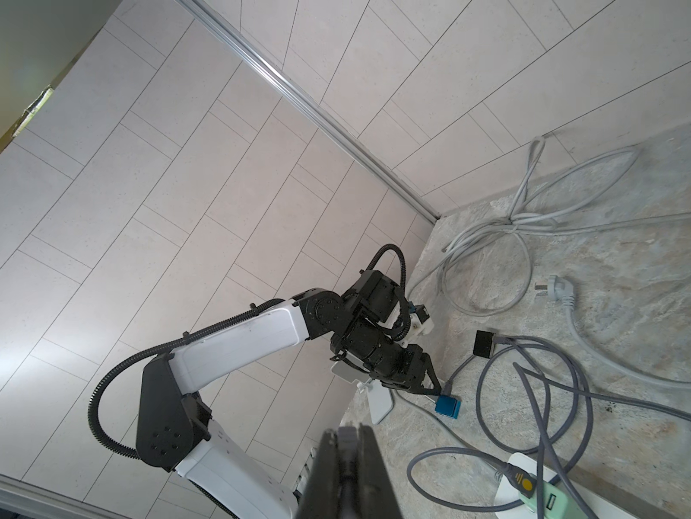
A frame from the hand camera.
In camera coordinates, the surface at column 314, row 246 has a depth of 81.7 centimeters.
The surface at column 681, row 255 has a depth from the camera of 34.3 centimeters.
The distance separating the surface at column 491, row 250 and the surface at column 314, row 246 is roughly 44.3 centimeters.
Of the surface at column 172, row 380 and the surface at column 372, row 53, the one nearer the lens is the surface at column 172, row 380.
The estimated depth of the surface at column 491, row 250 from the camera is 61.8 centimeters.
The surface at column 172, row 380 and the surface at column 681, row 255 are 61.6 centimeters apart.
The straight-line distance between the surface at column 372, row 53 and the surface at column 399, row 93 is 9.0 centimeters.
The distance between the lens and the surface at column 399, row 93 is 64.7 centimeters.
